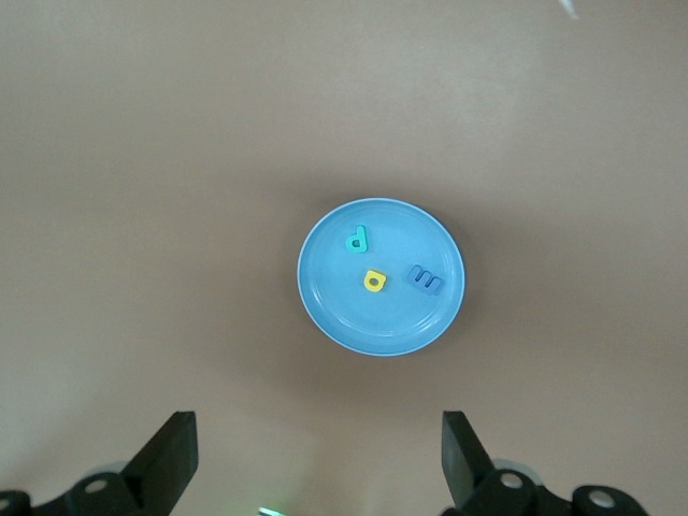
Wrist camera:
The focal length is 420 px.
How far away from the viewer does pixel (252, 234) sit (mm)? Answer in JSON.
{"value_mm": 529}
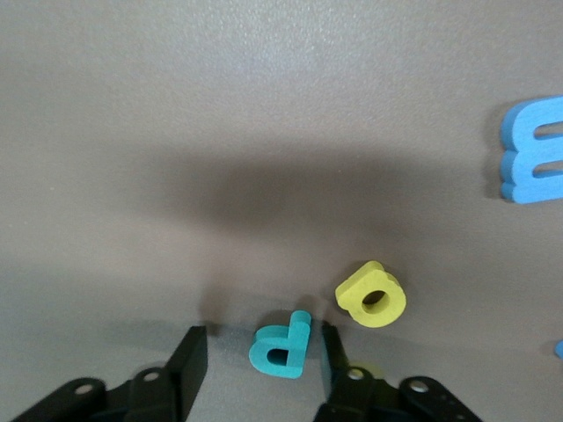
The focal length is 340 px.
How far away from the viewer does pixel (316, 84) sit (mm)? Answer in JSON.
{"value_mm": 122}
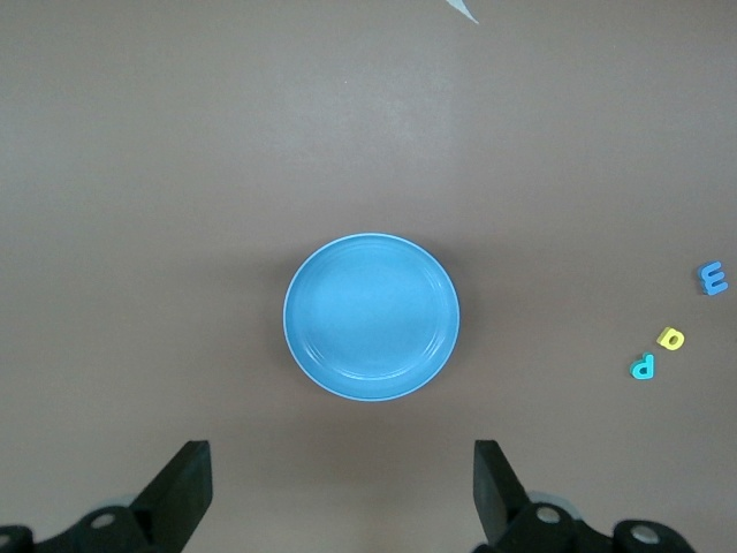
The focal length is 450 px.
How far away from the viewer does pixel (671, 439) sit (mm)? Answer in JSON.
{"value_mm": 564}
